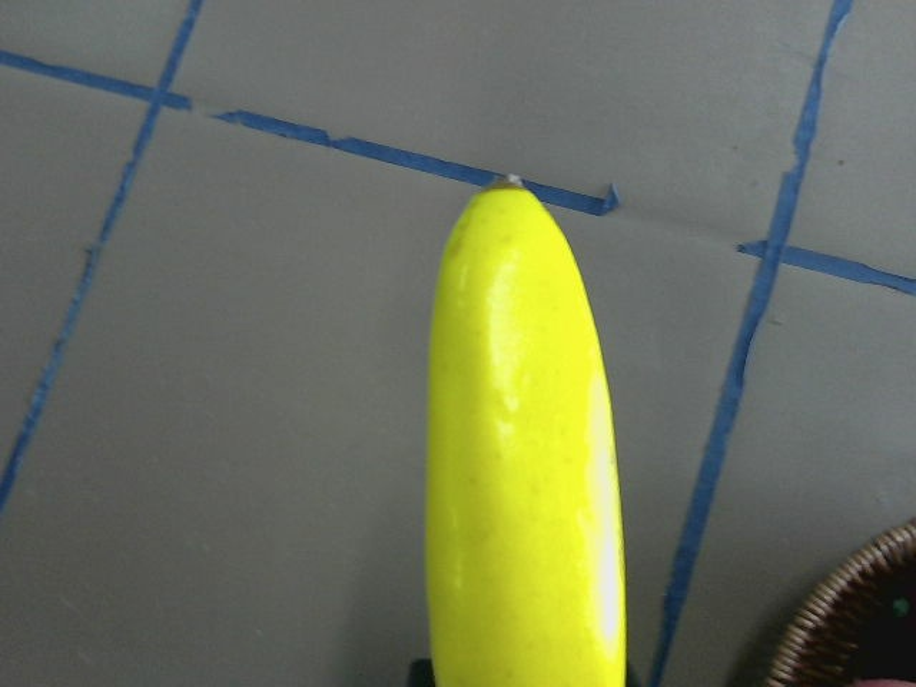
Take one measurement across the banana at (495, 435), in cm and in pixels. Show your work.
Real size ≈ 3.5 cm
Edges: (428, 438), (611, 432)
Size in the image = √((611 − 428)² + (438 − 432)²) = 183 px
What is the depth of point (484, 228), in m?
0.141
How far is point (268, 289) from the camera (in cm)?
40.7
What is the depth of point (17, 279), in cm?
44.1
